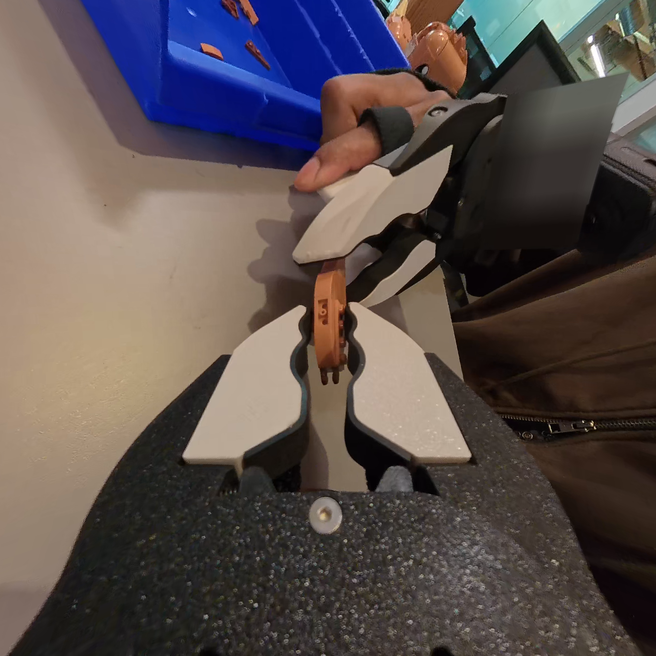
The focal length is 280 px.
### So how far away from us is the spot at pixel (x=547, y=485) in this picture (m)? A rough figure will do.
around 0.06m

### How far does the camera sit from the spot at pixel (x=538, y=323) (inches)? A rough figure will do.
around 12in

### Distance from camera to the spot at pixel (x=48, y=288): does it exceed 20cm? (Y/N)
N

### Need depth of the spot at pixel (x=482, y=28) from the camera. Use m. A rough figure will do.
around 3.08m

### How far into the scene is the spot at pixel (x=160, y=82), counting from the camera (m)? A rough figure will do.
around 0.14m

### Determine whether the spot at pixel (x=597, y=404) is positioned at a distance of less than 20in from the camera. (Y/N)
Y

